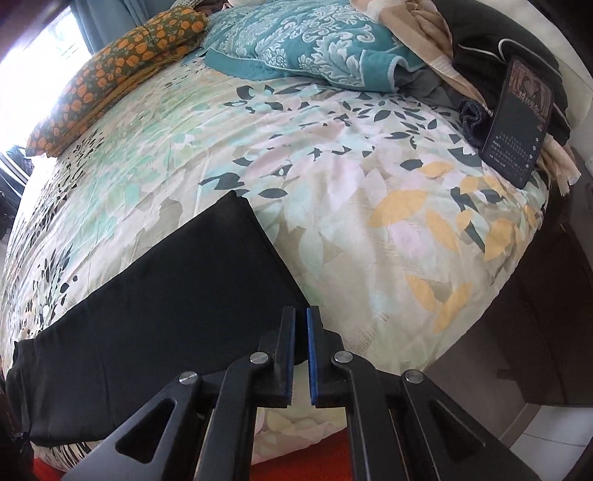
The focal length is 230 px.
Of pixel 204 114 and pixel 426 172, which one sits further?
pixel 204 114

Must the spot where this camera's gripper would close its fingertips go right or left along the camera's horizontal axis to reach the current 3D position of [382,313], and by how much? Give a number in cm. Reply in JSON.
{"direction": "right", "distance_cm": 5.4}

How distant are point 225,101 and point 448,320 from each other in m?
0.421

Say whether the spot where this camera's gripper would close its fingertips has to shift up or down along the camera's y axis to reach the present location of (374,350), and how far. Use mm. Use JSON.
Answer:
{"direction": "down", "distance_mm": 27}

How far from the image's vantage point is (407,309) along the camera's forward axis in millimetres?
139

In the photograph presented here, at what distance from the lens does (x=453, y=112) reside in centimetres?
21.5

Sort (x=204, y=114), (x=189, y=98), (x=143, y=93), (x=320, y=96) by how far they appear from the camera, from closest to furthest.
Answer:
(x=320, y=96) → (x=204, y=114) → (x=189, y=98) → (x=143, y=93)

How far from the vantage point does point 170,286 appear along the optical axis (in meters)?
0.160

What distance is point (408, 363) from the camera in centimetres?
13.4

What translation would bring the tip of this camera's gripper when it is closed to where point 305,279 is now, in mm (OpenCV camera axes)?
(3, -19, 31)

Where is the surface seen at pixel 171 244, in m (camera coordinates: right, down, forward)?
(-0.110, -0.008, 0.174)

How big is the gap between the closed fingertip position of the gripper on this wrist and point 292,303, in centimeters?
1.2

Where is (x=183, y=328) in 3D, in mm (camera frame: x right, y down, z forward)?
(-85, 54, 146)

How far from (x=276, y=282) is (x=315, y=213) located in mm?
68

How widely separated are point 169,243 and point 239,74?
421 millimetres

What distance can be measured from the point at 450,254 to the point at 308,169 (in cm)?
14.5

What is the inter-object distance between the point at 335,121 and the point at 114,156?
460 mm

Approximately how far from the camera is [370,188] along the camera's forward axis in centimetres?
17.9

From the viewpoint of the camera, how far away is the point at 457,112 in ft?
0.693

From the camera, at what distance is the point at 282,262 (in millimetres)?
157

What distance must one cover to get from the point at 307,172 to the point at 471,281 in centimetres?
17.0

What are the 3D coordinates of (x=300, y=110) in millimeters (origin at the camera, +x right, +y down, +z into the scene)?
(1, -189, 257)

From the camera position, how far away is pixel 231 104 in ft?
0.977

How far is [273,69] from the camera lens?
0.301m

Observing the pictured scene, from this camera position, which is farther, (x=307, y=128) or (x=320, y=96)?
(x=320, y=96)

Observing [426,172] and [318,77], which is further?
[318,77]

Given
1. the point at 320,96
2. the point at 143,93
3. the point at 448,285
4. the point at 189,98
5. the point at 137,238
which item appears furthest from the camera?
the point at 143,93
